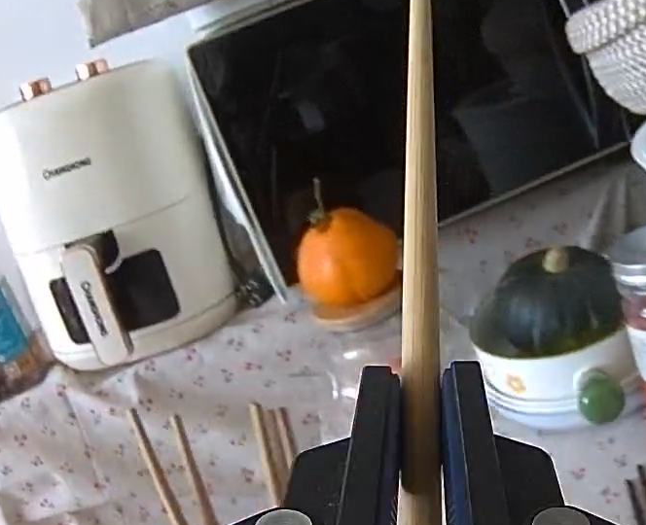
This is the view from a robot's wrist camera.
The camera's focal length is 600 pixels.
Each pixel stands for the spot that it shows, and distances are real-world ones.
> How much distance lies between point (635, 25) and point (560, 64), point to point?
around 18.6 cm
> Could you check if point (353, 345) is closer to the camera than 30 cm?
nope
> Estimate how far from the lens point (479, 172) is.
around 68.1 cm
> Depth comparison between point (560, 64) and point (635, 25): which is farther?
point (560, 64)
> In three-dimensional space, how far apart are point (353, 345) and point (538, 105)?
around 30.7 cm
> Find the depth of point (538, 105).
around 67.1 cm
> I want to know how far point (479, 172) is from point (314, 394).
around 28.6 cm
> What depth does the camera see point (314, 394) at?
around 75.0 cm
